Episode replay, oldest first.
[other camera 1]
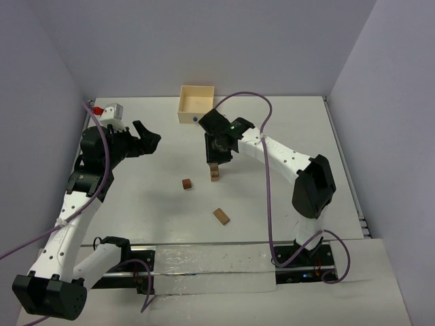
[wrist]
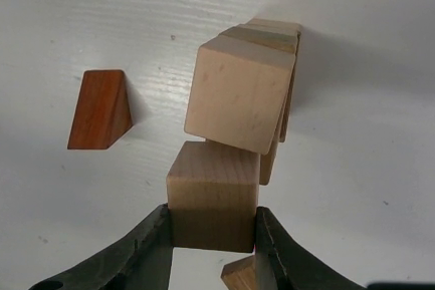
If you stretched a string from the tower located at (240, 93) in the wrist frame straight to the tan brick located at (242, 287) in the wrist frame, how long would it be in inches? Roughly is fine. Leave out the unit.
9

